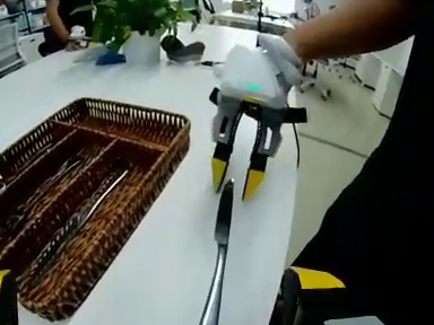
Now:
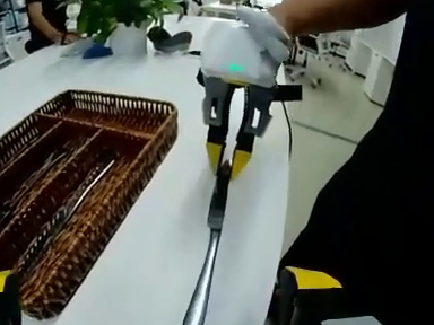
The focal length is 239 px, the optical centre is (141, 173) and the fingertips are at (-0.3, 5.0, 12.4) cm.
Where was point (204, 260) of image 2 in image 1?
[213, 274]
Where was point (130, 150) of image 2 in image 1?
[143, 161]
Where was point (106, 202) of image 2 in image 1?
[120, 212]
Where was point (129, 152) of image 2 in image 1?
[142, 163]
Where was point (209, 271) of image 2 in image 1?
[218, 285]
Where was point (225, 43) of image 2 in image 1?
[243, 66]
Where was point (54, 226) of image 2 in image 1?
[68, 232]
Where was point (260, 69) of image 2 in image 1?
[275, 90]
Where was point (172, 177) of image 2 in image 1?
[182, 189]
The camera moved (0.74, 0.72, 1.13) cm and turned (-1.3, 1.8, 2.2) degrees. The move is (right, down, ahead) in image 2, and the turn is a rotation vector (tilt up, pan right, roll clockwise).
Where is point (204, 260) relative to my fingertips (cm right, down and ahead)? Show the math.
In image 1: (213, 274)
Lens distortion: too large to triangulate
Estimated depth ≈ 23.5 cm
Right of the camera ≈ 6.6 cm
Down from the camera ≈ 9.2 cm
Offset = (right, down, depth) − fingertips = (6.6, 9.2, 23.5) − (-0.3, 5.0, 12.4) = (6.9, 4.2, 11.1) cm
If I closed now, would that point be between the fingertips? no
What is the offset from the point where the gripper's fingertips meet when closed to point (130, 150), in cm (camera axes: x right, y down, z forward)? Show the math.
In image 1: (143, 161)
Lens distortion: small
With the camera's turn undone = (143, 161) rotated by (1.3, -1.8, -2.2) degrees = (135, 156)
Shift in y = 156 − 150 = 6 px, too small to triangulate
Estimated depth ≈ 34.4 cm
Right of the camera = (x − centre x) × depth ÷ focal length = (130 − 141) × 34.4 ÷ 239 = -1.6 cm
Down from the camera = (y − centre y) × depth ÷ focal length = (150 − 173) × 34.4 ÷ 239 = -3.3 cm
Offset = (right, down, depth) − fingertips = (-1.6, -3.3, 34.4) − (-0.3, 5.0, 12.4) = (-1.3, -8.3, 22.0) cm
If I closed now, would that point be between the fingertips? no
